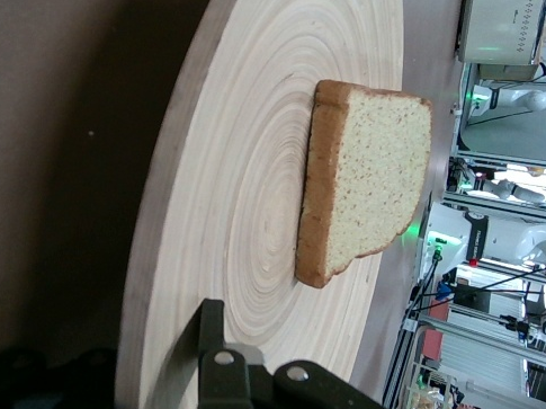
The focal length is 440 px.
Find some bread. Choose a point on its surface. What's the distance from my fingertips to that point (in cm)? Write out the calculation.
Where the fingertips would meet: at (184, 325), depth ~ 16.4 cm
Bread: at (369, 144), depth ~ 23.1 cm
Forward = object depth - fingertip depth = 23.1 - 16.4 = 6.7 cm
Right of the fingertips ~ 9.4 cm
Down from the fingertips ~ -7.1 cm
Distance = sqrt(forward**2 + right**2 + down**2) = sqrt(6.7**2 + 9.4**2 + (-7.1)**2) = 13.6 cm
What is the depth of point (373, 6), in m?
0.232
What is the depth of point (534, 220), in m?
1.094
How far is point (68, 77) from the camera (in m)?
0.115
